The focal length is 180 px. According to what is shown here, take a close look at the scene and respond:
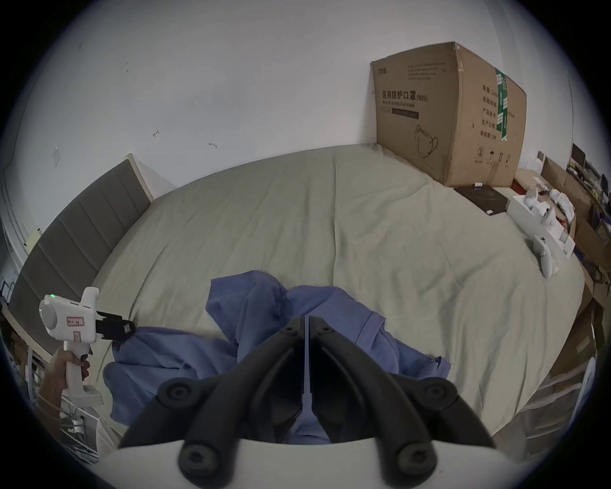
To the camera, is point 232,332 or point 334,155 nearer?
point 232,332

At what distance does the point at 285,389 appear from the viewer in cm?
6.7

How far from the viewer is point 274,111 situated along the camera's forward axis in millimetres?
765

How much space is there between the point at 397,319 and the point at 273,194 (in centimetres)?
48.1

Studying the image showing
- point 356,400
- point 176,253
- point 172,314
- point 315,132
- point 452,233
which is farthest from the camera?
point 315,132

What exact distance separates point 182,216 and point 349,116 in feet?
3.140

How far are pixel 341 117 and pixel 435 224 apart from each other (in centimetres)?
81.0

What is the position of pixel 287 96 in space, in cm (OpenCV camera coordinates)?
(-9.3, -75.9, 71.8)

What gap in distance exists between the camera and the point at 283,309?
0.244 m

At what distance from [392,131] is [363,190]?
0.526 meters

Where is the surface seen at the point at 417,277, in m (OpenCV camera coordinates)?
(0.187, 0.054, 0.260)

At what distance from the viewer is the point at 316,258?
0.325m

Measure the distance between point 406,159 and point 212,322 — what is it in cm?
88.5

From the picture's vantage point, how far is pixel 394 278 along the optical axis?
0.881ft

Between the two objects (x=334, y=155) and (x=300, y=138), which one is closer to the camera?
(x=334, y=155)

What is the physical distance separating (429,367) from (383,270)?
0.563 ft

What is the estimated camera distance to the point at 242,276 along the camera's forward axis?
11.70 inches

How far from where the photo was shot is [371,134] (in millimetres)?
888

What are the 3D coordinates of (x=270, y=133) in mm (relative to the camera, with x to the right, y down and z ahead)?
(-191, -599, 847)

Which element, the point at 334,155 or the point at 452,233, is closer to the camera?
the point at 452,233

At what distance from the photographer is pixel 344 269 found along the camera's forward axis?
29.5 cm

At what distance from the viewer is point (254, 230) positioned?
41.8cm

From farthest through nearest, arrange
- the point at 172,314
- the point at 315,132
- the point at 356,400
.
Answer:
1. the point at 315,132
2. the point at 172,314
3. the point at 356,400
